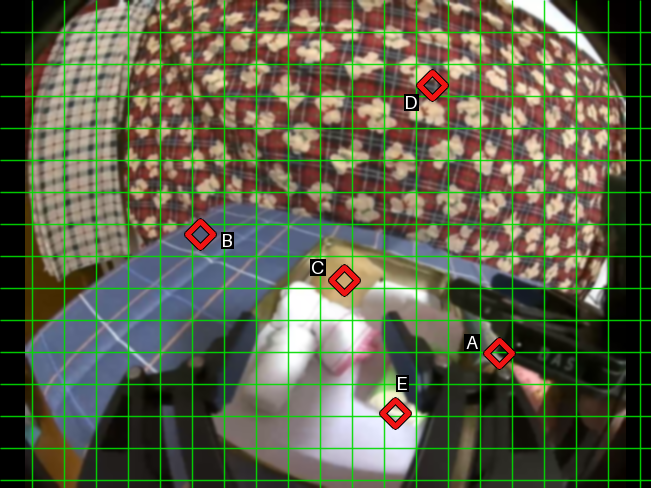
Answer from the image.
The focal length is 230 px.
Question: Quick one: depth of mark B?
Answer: 15.1 inches from the camera.

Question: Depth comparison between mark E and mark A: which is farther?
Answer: That would be mark E.

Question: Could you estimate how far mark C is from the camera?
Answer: Roughly 8.7 inches.

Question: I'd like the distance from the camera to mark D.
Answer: Somewhere near 12.4 inches.

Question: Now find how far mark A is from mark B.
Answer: About 17.4 inches apart.

